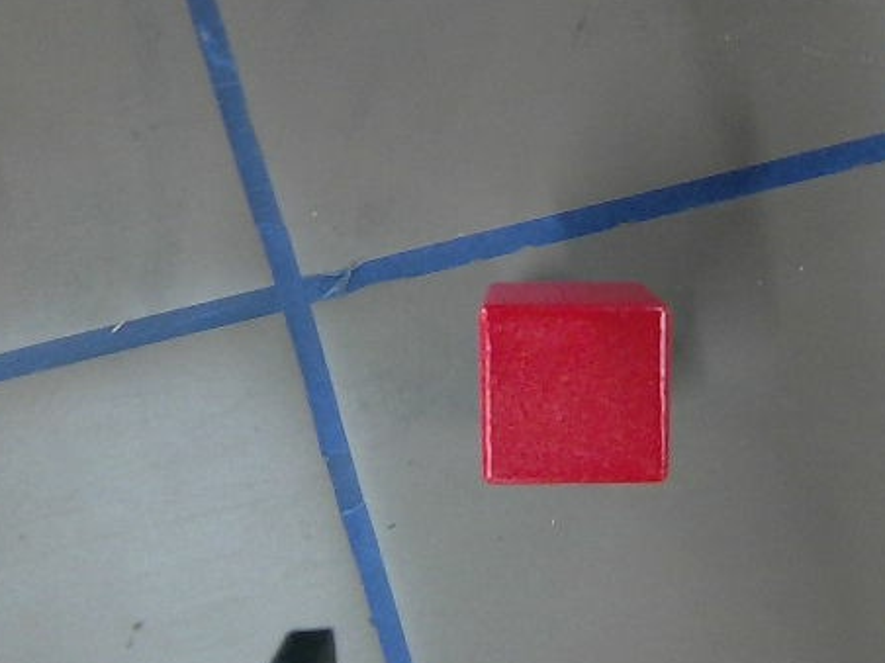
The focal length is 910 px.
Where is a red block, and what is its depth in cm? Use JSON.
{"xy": [572, 354], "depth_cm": 23.9}
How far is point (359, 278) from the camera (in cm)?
32.8
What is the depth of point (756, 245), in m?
0.330
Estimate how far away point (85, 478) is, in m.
0.337
